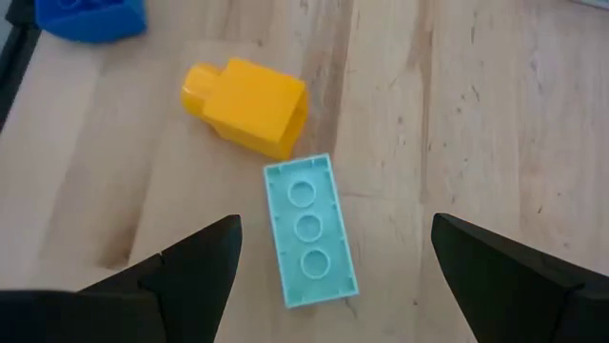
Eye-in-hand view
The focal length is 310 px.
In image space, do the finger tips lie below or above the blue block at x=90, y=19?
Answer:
below
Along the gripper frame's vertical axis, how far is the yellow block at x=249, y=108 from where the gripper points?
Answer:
3.5 cm up
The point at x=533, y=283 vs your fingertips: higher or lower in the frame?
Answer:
lower
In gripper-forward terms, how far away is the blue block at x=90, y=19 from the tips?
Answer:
8.1 cm
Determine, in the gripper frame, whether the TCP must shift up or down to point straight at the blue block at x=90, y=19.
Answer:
up
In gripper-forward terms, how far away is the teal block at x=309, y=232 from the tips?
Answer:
2.0 cm
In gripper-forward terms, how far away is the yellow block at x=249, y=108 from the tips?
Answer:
3.6 cm
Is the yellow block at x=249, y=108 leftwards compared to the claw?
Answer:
yes
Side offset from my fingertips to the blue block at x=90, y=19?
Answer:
12.4 cm left
